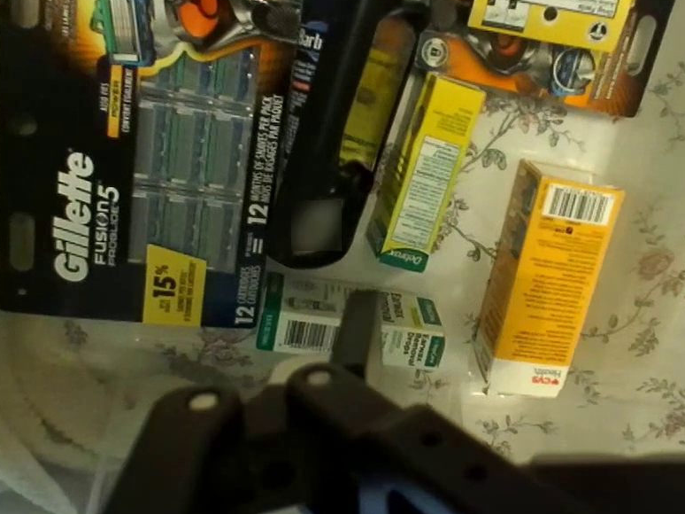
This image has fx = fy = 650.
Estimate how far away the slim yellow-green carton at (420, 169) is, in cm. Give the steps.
Physical size: about 10.3 cm
Edge pixels: (388, 264), (451, 80)
Size in pixels = sqrt((451 - 388)^2 + (264 - 80)^2) = 194 px
Distance from the camera = focal length * physical size / size in pixels = 650 * 10.3 / 194 = 34.5 cm
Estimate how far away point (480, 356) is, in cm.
41.2
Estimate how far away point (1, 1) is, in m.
0.29
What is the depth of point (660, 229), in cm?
41.9
